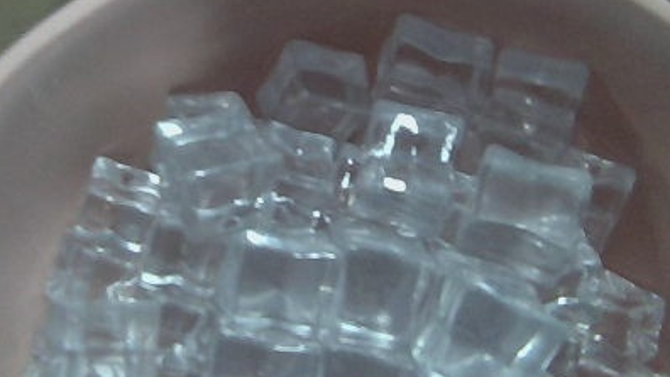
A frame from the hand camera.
The real-world width of the ice near column 313, row 92 is close to 27 mm.
The ice near column 313, row 92 appears at a camera distance of 195 mm.
